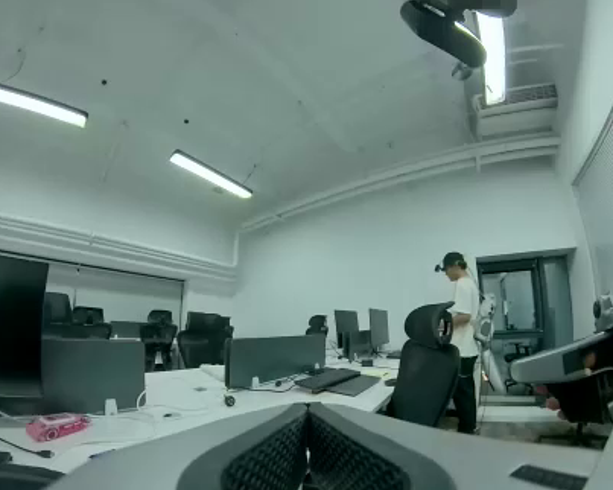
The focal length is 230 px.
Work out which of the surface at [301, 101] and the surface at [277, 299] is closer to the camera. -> the surface at [301, 101]
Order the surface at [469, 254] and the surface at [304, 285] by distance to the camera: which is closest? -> the surface at [469, 254]
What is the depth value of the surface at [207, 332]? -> about 1.72 m
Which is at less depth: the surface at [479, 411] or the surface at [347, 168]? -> the surface at [479, 411]
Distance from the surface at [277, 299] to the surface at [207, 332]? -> about 1.98 m
